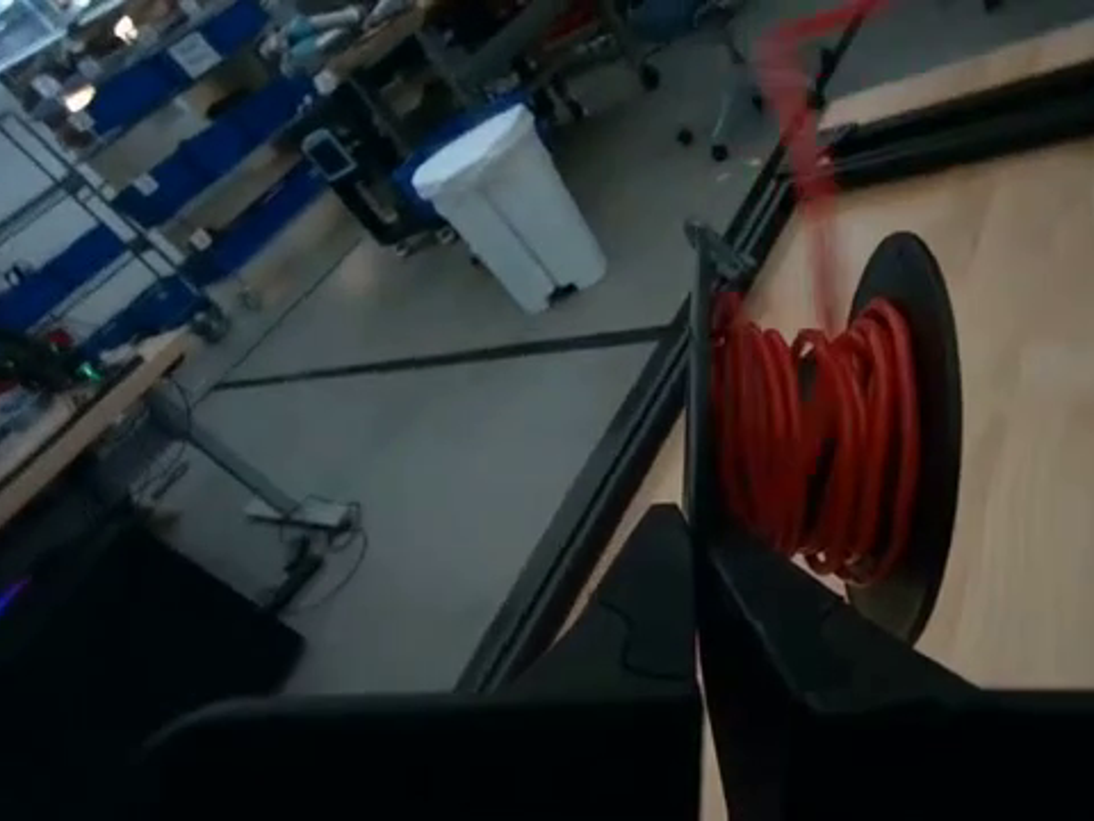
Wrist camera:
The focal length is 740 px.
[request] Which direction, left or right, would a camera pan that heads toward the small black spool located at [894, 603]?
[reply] Right.
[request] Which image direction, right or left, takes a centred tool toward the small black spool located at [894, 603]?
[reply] Right.
